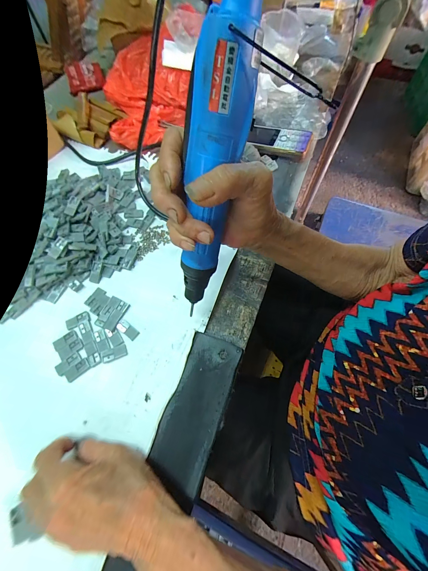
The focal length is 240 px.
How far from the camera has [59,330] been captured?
296mm

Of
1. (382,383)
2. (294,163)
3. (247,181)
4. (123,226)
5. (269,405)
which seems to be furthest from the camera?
(294,163)

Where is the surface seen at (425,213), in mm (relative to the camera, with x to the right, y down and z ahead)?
(1023, -350, 1172)

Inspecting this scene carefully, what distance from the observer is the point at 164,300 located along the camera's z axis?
12.01 inches

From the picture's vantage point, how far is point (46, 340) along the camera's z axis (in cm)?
29.1

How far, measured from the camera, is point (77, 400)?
262mm

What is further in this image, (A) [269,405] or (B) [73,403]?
(A) [269,405]

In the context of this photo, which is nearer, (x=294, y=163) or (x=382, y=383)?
(x=382, y=383)

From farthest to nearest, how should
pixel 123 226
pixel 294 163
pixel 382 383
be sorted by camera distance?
pixel 294 163 > pixel 123 226 > pixel 382 383

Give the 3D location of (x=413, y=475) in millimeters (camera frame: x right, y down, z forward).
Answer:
(145, 138, 176)

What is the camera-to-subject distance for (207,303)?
0.973 feet

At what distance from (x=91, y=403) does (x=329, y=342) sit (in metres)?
0.28

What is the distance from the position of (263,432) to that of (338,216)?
101.2cm

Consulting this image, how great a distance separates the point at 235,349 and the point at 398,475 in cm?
16.2

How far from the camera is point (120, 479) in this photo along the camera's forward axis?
18.3 cm

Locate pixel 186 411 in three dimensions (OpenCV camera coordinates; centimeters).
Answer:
(-2.7, 12.4, 24.0)

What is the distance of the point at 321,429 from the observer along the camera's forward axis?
10.26 inches

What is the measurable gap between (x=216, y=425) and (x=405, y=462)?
0.15m

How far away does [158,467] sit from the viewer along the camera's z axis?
22.1cm

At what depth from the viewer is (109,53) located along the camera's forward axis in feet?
2.10

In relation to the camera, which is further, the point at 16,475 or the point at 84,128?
the point at 84,128

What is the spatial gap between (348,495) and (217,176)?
298 millimetres

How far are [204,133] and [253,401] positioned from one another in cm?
30.7
